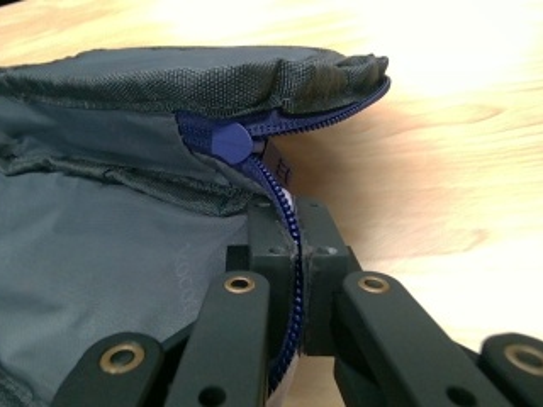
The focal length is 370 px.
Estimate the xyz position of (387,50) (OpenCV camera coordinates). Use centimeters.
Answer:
(6.0, -8.0, 19.4)

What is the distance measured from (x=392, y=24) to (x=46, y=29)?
11.75 inches

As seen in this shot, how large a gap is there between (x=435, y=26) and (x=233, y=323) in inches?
7.63

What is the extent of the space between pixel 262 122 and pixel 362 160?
88mm

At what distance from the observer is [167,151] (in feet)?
0.444

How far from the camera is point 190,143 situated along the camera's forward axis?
0.370 ft

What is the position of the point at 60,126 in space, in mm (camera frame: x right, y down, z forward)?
(-99, -36, 168)

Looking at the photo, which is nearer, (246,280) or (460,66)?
(246,280)

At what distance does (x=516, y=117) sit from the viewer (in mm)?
158

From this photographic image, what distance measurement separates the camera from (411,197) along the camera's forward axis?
0.514 feet

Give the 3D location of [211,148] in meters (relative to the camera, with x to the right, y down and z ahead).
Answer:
(-0.017, -0.016, 0.104)

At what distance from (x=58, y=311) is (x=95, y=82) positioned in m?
0.093

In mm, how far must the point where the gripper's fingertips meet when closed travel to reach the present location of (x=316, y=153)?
76

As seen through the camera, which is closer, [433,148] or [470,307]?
[470,307]

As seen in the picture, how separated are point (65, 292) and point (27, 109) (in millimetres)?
89

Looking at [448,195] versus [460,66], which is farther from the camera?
[460,66]

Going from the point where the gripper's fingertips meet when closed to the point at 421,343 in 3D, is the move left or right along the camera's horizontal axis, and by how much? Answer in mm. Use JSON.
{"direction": "right", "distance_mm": 20}

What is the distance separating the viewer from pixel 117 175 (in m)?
0.171

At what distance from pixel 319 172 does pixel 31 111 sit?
14.0 cm

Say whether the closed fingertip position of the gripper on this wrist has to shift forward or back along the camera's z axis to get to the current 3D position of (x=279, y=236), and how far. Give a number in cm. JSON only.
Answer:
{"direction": "back", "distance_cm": 2.5}

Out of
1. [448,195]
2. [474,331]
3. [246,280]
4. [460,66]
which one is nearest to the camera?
[246,280]

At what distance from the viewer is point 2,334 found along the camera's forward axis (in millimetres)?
142

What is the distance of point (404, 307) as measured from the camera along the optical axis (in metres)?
0.066

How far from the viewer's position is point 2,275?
0.164 meters

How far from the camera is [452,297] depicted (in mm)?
137

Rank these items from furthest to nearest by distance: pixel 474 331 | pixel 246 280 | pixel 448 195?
1. pixel 448 195
2. pixel 474 331
3. pixel 246 280

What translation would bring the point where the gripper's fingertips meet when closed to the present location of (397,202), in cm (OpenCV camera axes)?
(5.0, -0.7, 4.5)
